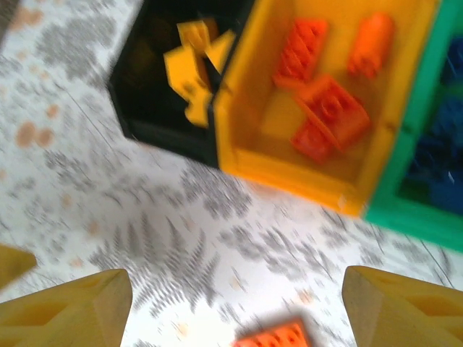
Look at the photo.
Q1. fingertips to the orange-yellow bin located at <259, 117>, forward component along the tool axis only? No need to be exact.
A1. approximately 8 inches

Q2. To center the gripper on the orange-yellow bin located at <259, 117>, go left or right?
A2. right

